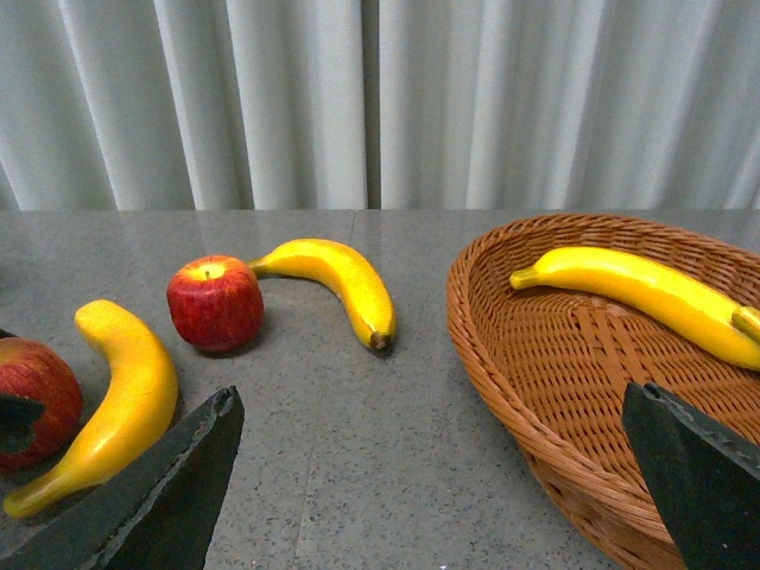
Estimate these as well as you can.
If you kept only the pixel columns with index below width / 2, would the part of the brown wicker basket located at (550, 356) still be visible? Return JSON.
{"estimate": "no"}
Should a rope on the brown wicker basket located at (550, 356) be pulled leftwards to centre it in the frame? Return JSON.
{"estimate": "yes"}
